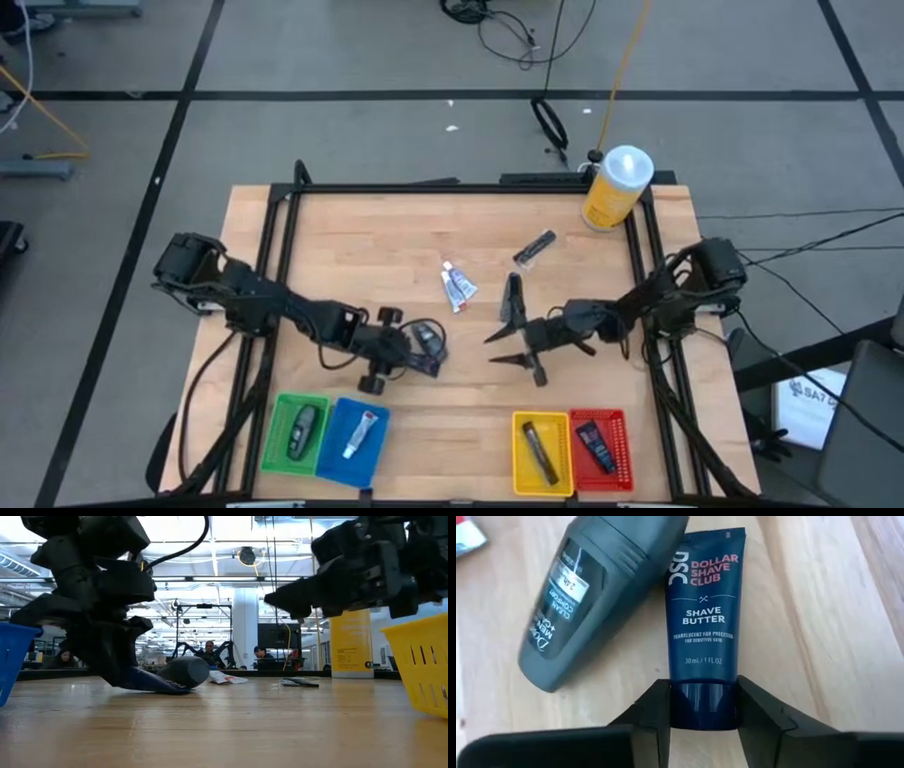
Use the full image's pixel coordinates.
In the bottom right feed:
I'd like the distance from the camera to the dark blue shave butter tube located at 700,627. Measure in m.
Maybe 0.100 m.
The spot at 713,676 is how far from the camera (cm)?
It's about 9.7 cm away.
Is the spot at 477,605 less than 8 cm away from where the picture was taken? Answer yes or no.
no
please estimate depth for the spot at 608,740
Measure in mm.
Close to 36 mm.
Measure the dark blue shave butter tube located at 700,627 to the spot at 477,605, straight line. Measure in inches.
I'd say 5.4 in.
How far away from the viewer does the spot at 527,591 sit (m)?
Approximately 0.135 m.
